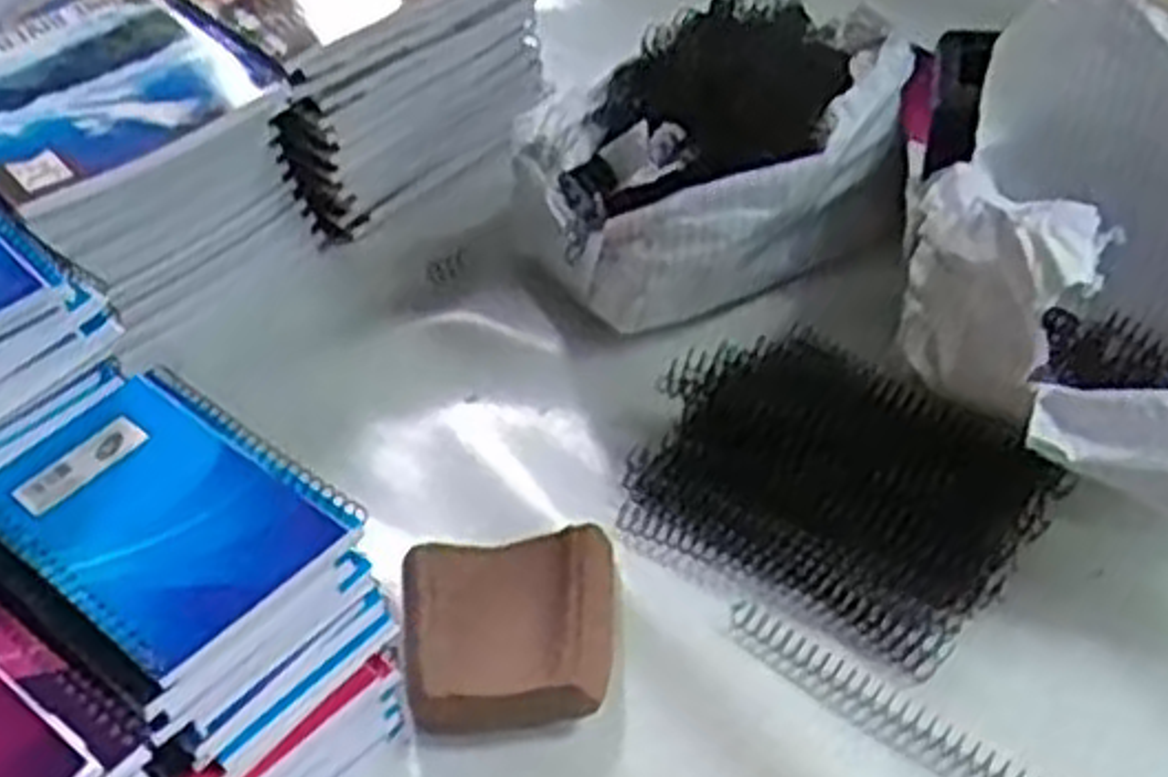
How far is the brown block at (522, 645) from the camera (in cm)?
53.7
